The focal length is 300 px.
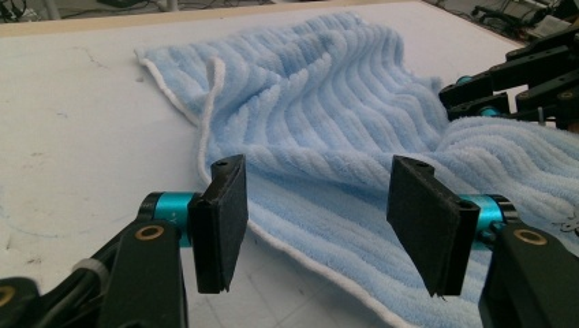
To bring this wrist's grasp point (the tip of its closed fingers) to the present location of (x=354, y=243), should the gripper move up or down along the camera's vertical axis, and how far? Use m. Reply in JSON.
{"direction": "down", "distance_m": 0.031}

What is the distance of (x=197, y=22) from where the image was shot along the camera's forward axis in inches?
12.56

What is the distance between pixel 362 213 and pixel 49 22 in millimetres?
312

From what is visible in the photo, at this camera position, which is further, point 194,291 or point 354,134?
point 354,134

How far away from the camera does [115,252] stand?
0.065 meters

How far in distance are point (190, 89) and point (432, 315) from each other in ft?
0.667

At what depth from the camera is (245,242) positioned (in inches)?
5.48

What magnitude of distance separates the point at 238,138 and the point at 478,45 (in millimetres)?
467

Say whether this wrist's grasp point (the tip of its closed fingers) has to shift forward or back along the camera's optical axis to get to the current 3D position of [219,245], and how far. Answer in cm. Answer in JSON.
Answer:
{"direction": "back", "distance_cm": 4.1}

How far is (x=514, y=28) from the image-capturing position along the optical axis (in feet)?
9.033

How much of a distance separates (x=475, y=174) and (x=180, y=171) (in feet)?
0.538

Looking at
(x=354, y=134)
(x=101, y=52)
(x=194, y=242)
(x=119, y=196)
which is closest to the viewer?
(x=194, y=242)

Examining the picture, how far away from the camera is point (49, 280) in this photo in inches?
4.46

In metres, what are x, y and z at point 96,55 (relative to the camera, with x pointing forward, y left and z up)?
(0.235, 0.154, 0.087)

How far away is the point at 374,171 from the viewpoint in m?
0.144

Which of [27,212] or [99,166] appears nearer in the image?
[27,212]

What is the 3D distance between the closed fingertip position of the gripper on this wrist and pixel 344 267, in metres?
0.041

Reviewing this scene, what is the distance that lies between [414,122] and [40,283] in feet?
0.781

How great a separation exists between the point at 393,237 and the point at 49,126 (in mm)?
201

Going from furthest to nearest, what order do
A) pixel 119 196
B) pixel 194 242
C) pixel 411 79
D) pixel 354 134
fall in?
pixel 411 79, pixel 354 134, pixel 119 196, pixel 194 242

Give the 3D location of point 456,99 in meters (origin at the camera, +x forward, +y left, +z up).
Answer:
(0.244, -0.140, 0.053)

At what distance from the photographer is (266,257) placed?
5.41 inches

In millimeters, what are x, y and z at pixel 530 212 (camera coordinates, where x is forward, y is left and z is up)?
(148, -123, -25)

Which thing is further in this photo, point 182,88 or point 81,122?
point 182,88

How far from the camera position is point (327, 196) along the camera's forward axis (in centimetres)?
16.0

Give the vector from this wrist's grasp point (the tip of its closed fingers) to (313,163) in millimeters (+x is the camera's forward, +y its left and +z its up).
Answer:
(38, -2, 7)

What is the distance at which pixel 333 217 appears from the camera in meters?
0.150
